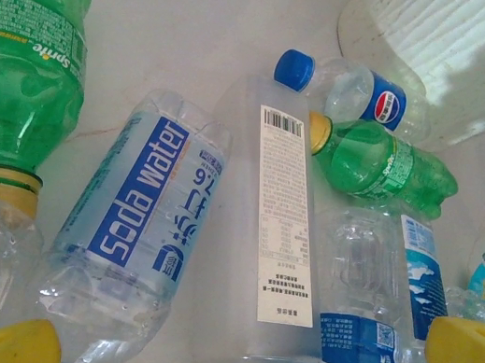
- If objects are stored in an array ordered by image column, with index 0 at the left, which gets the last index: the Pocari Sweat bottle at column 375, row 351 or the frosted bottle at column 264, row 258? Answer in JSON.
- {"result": "the Pocari Sweat bottle"}
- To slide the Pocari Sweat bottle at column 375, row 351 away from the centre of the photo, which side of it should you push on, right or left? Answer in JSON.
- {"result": "left"}
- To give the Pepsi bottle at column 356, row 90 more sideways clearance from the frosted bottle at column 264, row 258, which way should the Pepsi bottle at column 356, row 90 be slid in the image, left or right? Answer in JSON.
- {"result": "right"}
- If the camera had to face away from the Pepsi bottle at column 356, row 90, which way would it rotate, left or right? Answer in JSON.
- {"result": "left"}
